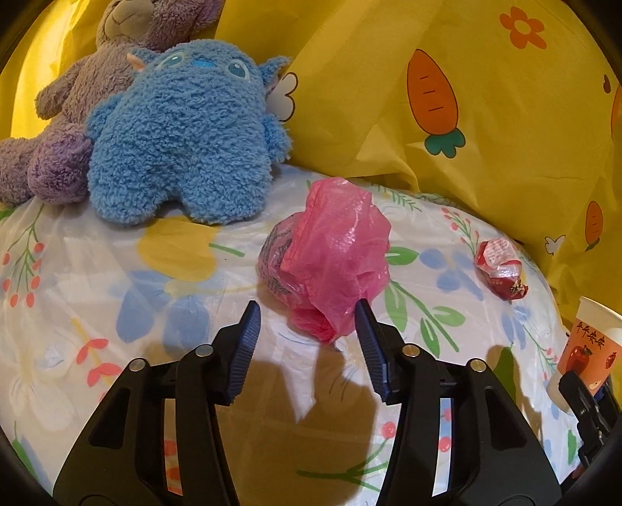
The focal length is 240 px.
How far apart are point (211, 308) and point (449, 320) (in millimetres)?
201

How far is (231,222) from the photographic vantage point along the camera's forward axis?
0.610 ft

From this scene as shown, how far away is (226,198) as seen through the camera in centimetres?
17.2

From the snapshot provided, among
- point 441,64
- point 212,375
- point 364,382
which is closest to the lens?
point 212,375

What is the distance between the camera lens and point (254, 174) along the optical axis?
178 mm

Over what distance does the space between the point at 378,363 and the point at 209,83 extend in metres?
0.213

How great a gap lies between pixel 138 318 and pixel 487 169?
0.440 m

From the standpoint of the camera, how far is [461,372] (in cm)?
6.3

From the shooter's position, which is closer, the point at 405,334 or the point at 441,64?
the point at 405,334

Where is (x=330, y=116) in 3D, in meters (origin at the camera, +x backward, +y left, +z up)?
(-0.199, -0.022, 0.124)

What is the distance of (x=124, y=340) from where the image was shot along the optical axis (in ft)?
0.331

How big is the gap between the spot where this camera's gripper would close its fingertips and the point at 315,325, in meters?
0.011

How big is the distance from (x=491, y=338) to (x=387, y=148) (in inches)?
9.71

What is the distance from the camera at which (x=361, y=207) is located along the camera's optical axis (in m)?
0.106

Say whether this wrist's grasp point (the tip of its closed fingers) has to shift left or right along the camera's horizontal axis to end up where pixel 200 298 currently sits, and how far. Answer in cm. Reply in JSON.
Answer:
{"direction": "left", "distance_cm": 6.9}

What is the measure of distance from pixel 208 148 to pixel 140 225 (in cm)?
8.3

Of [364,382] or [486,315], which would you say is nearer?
[364,382]

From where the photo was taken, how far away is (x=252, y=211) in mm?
190

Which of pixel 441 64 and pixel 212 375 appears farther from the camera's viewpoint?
pixel 441 64

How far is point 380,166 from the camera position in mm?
255

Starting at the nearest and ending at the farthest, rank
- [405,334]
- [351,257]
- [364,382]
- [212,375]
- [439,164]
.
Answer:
[212,375] → [351,257] → [364,382] → [405,334] → [439,164]

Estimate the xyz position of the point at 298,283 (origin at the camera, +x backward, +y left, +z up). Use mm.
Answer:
(-106, 4, -16)

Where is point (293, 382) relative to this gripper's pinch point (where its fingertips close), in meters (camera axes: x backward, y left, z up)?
(0.009, 0.008, -0.042)

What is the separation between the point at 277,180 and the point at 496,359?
299mm

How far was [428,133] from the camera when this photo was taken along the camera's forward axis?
283mm

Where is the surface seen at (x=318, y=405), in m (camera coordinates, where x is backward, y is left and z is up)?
(-0.114, -0.006, -0.090)

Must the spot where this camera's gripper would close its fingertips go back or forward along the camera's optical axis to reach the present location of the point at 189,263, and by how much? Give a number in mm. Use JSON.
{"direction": "forward", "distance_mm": 21}
